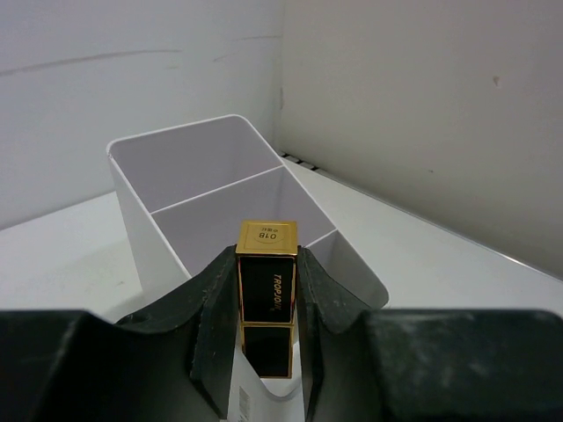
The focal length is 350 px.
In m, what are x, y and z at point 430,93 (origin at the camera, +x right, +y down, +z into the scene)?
(0.166, -0.134, 0.389)

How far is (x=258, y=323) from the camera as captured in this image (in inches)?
5.53

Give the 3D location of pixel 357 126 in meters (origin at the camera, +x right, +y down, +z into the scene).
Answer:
(0.098, -0.115, 0.465)

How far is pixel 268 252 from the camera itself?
12.5 cm

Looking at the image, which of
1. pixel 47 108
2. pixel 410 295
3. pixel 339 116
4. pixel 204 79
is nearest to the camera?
pixel 410 295

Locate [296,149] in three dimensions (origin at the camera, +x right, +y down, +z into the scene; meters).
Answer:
(0.018, -0.099, 0.556)

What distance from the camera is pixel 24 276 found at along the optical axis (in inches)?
10.87

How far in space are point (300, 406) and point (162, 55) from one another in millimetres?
371

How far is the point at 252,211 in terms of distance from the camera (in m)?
0.218

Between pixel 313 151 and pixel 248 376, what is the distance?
1.397 feet

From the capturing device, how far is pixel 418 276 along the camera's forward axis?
1.012 feet

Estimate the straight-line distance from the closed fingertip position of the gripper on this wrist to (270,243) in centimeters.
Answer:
2.1

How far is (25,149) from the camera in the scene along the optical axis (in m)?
0.313

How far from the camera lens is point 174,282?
164mm

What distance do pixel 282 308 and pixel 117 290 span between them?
0.190m

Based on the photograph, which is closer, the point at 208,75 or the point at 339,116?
the point at 208,75

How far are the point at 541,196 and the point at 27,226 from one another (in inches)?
20.43

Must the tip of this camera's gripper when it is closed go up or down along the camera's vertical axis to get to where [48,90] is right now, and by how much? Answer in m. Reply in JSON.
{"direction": "up", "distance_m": 0.129}

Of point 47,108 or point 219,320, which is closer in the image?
point 219,320

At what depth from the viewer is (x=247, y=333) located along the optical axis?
0.143m

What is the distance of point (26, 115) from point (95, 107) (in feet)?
0.194

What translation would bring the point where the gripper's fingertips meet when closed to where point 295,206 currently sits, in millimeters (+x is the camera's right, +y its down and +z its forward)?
(13, -22, 69)

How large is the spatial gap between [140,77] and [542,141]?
1.372 feet

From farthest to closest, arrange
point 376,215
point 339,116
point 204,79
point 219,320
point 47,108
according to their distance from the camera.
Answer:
point 339,116, point 204,79, point 376,215, point 47,108, point 219,320

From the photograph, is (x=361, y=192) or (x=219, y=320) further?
(x=361, y=192)

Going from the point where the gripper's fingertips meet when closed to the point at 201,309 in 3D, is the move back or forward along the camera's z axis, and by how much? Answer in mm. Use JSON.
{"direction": "back", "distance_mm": 67}

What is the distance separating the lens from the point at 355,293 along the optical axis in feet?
0.682
